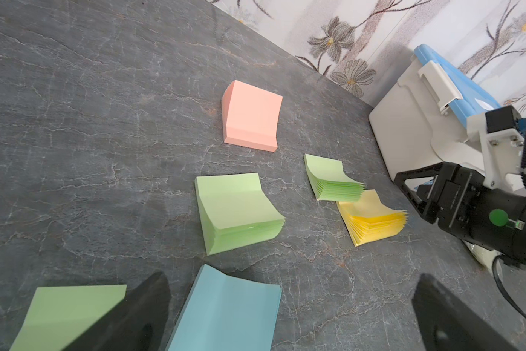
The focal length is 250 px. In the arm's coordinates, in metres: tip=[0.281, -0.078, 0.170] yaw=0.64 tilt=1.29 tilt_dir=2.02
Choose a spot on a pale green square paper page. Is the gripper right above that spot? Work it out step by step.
Pale green square paper page: at (67, 308)
Spot straight below the gripper: (178, 342)
Error right in the image ≈ -0.075 m
Error up in the image ≈ 0.012 m
Image right, in the arm's axes = (cos(yaw), sin(yaw)) = (cos(0.64), sin(0.64)) = (0.802, 0.597)
Image up, in the arm's axes = (-sin(yaw), cos(yaw)) = (-0.597, 0.802)
Move = error right × image right + error up × image up = -0.075 × (0.802, 0.597) + 0.012 × (-0.597, 0.802) = (-0.067, -0.035) m
New position = tip + move = (0.281, -0.078) + (-0.067, -0.035) = (0.214, -0.113) m
Length of the move = √((-0.067)² + (-0.035)²) = 0.076 m
Lined up (within 0.02 m)? 0.076 ≥ 0.02, so no
